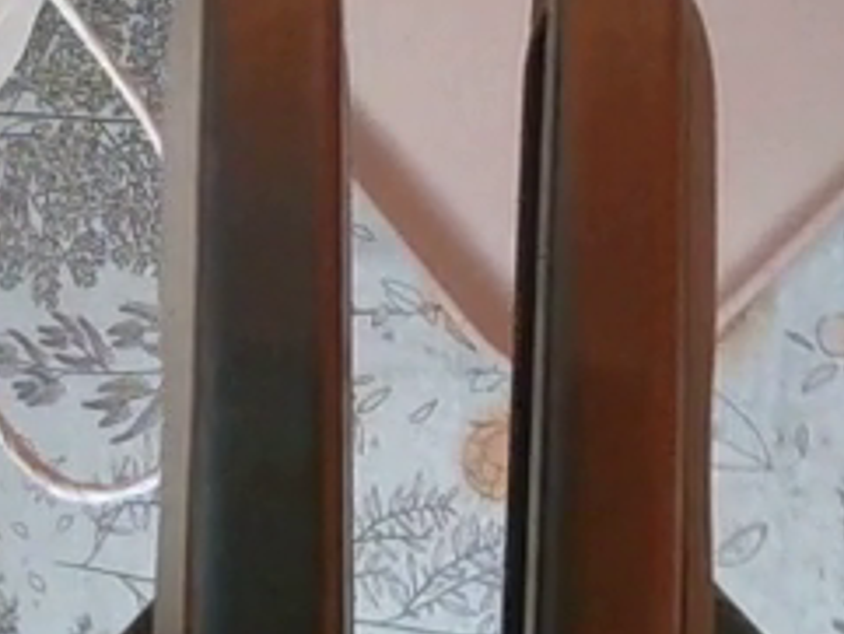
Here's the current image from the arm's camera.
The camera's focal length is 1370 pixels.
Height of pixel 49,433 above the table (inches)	0.0
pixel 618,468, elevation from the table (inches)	7.8
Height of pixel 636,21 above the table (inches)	7.7
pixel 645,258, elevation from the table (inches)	7.7
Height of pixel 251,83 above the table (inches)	8.1
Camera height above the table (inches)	10.4
